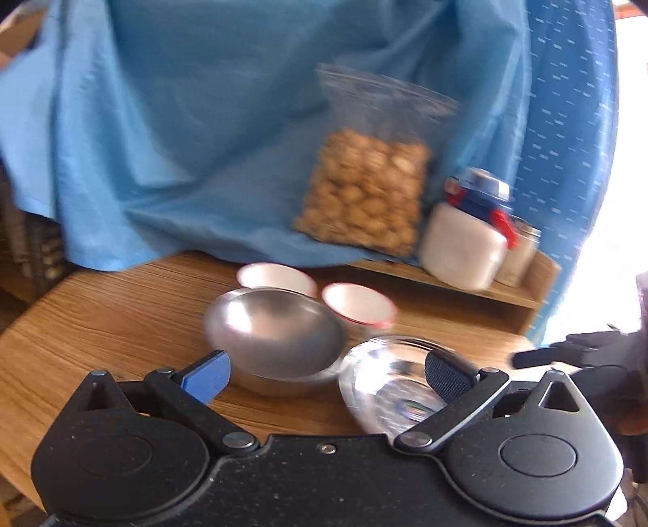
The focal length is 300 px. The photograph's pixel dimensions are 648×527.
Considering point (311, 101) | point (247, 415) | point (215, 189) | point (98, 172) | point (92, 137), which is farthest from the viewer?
point (215, 189)

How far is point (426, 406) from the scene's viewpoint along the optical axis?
10.24 inches

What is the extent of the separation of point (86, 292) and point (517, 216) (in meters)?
0.668

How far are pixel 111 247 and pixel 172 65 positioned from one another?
0.808ft

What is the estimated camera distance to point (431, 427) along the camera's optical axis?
0.062 meters

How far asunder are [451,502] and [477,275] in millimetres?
372

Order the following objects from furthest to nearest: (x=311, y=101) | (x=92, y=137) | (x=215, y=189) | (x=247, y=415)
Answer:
(x=215, y=189) > (x=311, y=101) > (x=92, y=137) > (x=247, y=415)

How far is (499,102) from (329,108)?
23.6 cm

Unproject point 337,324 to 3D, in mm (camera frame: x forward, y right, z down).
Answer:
(279, 9, 40)

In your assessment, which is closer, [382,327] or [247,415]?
[247,415]

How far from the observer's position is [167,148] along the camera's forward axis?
1.140 ft

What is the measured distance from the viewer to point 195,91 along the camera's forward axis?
0.995 ft

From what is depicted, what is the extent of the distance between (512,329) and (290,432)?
0.427 m

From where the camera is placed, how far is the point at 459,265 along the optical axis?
0.363m

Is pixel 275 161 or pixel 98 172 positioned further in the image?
pixel 275 161

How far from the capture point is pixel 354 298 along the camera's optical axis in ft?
1.230

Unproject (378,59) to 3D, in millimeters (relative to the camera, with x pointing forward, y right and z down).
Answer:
(328, 70, -300)

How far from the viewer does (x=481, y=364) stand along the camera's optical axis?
35.0cm

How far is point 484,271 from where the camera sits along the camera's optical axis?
0.362 meters

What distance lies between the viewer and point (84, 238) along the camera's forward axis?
10.89 inches

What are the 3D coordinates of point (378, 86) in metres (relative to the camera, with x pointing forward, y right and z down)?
(0.351, 0.070, -0.267)

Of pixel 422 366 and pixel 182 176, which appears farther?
pixel 182 176

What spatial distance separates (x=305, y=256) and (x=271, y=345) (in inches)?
5.84
